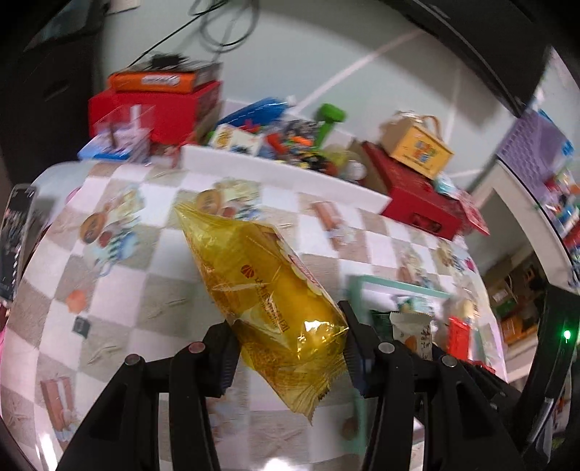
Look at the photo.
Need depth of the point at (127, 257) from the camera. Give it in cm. Maybe 21.6 centimeters.
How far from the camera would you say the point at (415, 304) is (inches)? That's 11.2 inches.
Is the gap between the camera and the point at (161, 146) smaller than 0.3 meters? No.
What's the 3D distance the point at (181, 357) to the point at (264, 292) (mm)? approx 44 millimeters
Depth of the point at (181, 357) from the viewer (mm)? It's roughly 68 millimeters from the lens.
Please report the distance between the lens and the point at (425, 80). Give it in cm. It's roughly 43.3 centimeters from the lens.
